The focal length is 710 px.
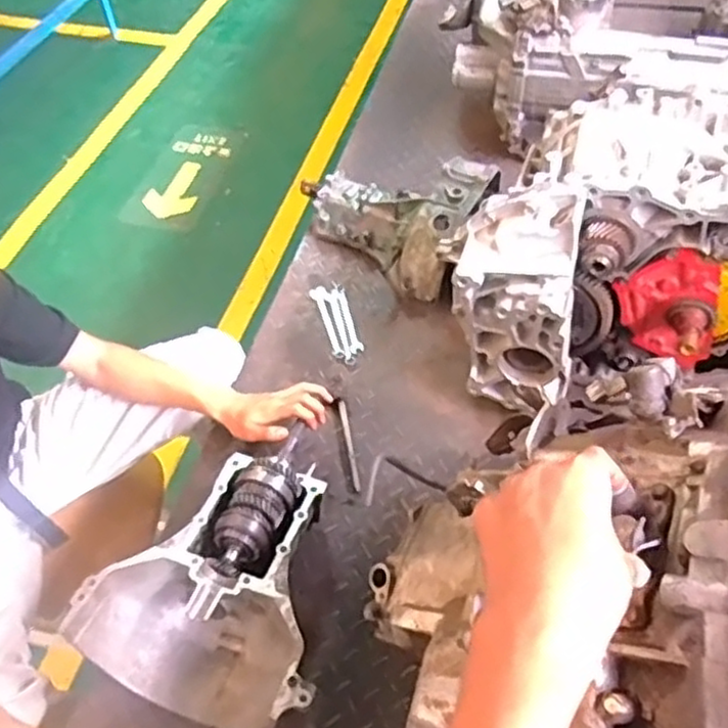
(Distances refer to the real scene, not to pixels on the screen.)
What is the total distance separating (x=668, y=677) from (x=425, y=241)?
0.868 meters

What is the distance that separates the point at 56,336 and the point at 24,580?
41.9 centimetres

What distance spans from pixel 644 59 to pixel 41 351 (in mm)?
1183

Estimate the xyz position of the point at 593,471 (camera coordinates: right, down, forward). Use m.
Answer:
(0.130, 0.061, 0.401)

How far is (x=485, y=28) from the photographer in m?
1.421

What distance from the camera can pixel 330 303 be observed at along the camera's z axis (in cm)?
129.0

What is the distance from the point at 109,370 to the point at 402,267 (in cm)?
52.1

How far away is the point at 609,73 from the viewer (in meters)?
1.340

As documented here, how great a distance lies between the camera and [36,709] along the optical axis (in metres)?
0.906

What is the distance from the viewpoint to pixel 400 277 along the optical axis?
4.129ft

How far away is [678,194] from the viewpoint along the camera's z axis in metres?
0.877

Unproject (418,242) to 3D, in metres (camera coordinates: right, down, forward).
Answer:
(0.095, -0.211, 1.232)

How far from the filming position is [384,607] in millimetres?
722

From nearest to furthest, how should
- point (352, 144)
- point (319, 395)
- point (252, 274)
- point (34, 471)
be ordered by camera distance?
point (319, 395)
point (34, 471)
point (352, 144)
point (252, 274)

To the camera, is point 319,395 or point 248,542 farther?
point 319,395

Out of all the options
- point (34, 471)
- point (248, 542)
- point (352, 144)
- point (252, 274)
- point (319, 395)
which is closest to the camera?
point (248, 542)

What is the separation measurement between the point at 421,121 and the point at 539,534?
1424 mm

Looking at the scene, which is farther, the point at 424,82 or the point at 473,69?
the point at 424,82

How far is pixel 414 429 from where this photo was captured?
3.634 feet

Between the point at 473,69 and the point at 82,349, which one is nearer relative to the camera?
the point at 82,349

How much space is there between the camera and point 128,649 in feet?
2.851

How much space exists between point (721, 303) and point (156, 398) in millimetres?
843

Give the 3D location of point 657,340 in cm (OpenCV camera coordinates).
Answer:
(43.8, -3.4, 105.4)
